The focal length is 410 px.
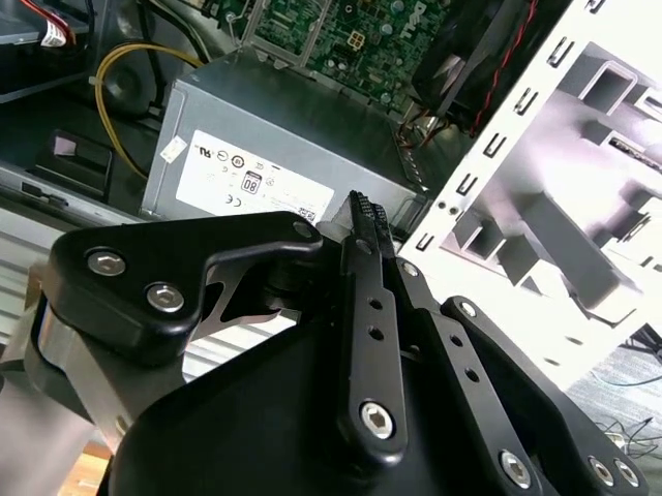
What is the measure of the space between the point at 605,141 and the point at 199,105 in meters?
0.313

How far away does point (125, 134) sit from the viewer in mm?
336

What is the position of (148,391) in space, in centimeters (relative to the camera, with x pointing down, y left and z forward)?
(2.5, 3.1, 6.8)

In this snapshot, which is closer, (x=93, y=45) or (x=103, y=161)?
(x=103, y=161)

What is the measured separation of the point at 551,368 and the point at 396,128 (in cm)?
38.5

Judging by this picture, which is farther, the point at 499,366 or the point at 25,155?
the point at 25,155

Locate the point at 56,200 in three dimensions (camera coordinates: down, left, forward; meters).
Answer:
(-0.024, 0.147, 0.218)

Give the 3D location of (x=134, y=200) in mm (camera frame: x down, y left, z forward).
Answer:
(-27, 118, 245)

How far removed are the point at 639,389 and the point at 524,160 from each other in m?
1.987

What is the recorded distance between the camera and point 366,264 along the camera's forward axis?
0.111 meters

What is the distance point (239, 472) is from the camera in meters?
0.055

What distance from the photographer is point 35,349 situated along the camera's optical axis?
0.083 meters

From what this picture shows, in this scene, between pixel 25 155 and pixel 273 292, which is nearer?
pixel 273 292

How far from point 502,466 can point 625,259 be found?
43.1 cm

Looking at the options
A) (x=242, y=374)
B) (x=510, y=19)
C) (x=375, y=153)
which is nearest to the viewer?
(x=242, y=374)

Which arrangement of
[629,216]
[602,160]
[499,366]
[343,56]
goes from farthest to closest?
[629,216], [602,160], [343,56], [499,366]

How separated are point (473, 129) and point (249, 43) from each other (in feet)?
0.591

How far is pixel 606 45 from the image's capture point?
31.3 centimetres

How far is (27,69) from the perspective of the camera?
10.34 inches

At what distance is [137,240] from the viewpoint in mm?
84

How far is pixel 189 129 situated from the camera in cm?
20.5

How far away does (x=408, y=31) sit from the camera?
30.2 cm

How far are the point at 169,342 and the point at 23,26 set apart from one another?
0.960 ft
